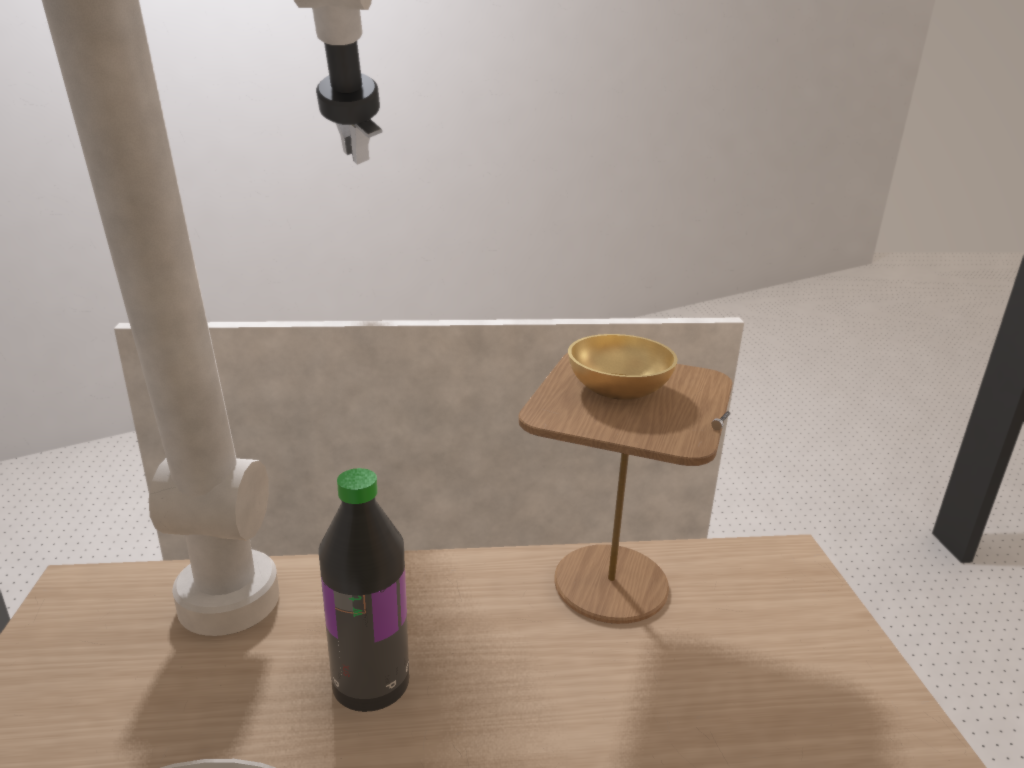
[request] the bottle at (364, 598) or the bowl at (621, 361) nearer to camera
[reply] bottle
[request] Which is nearer to us in this shot, point (739, 640) or point (554, 538)?
[reply] point (739, 640)
[request] Measure point (640, 328) to the bottle at (364, 598), straight line. In centimeters, please. Number only.
[reply] 62.3
[request] Which is nearer to us in this shot, point (95, 425) or point (123, 90)?
[reply] point (123, 90)
[request] Where along the depth axis is point (640, 328), counting from the camera in centimeters? Number only.
[reply] 107.2
[request] Please tell me the depth of point (185, 557) as seen from the camera. In centimeters, please. Number only.
[reply] 116.0
